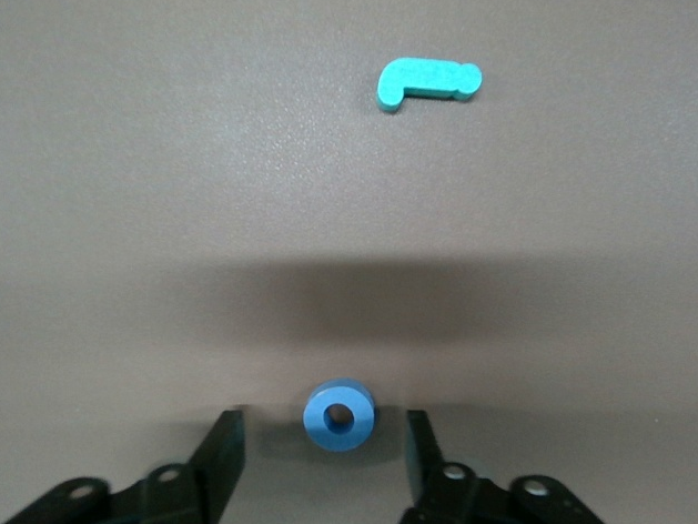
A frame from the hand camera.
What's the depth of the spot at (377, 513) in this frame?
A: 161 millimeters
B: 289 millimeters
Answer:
A
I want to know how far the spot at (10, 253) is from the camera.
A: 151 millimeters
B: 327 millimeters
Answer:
A
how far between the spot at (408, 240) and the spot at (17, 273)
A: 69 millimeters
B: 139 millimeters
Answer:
B
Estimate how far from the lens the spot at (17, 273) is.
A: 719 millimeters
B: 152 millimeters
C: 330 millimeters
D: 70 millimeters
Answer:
B
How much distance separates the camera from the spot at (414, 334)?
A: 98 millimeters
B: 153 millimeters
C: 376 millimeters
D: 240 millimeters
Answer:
B
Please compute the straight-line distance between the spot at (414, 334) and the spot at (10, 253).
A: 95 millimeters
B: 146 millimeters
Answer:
B
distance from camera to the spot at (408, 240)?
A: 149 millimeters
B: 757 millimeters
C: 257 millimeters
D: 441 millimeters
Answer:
A
